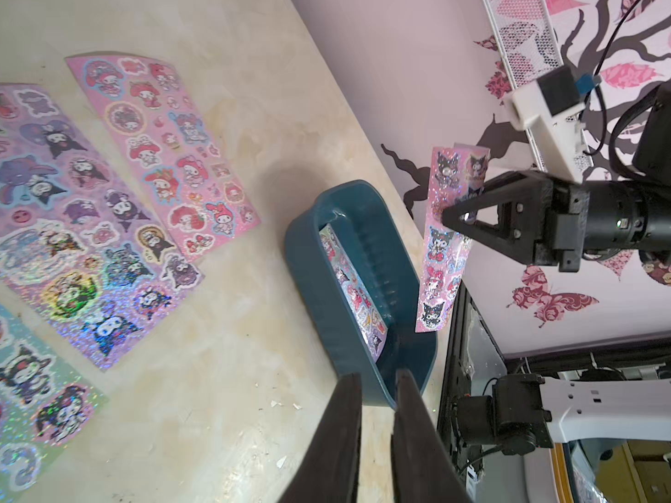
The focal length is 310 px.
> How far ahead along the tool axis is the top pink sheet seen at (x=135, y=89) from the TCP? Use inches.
8.6 in
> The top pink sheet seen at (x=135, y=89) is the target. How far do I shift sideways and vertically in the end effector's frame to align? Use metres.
left: 0.203 m / up: 0.060 m
